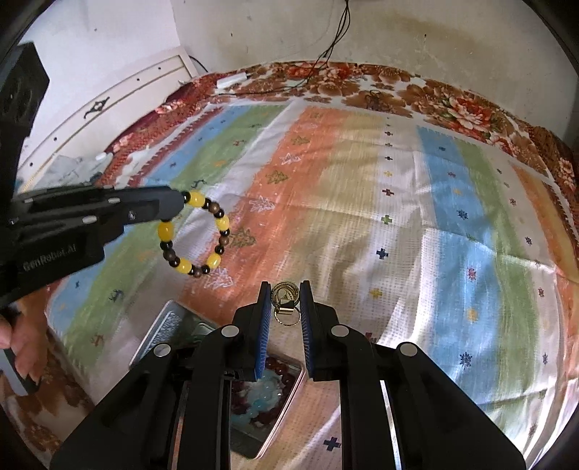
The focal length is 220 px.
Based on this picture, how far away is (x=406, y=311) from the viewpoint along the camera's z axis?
216 millimetres

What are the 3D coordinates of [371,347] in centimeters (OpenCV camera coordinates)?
(3.0, 4.0, 7.0)

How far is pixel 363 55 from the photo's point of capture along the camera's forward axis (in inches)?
25.26

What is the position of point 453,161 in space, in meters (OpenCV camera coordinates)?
(0.374, -0.173, 0.382)

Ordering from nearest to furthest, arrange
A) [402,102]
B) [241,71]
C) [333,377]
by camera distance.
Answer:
[333,377] → [402,102] → [241,71]

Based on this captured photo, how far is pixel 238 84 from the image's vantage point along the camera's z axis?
78.1 centimetres

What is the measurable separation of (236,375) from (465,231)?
1.166ft

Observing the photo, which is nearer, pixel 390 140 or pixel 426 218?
pixel 426 218

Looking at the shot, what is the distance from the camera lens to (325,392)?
0.573 feet

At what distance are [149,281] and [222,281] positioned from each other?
117 millimetres

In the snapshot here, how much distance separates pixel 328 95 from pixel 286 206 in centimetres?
52.5

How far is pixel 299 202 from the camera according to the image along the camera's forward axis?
340 millimetres

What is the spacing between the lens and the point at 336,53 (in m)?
0.682

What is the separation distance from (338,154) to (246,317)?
0.391 meters

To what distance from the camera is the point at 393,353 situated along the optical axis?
0.064 m

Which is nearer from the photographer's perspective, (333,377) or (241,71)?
(333,377)

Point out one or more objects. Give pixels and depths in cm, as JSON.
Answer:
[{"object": "clasp", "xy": [286, 306], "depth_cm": 11.8}]

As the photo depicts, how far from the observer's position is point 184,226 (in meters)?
0.329
